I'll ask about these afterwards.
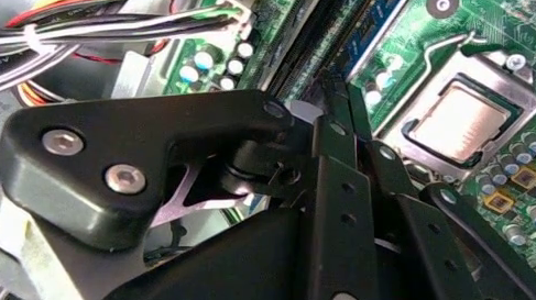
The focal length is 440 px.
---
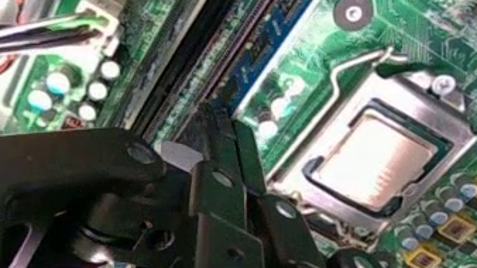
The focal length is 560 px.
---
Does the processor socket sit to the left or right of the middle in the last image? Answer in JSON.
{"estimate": "right"}
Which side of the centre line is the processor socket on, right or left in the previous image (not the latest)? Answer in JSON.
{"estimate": "right"}
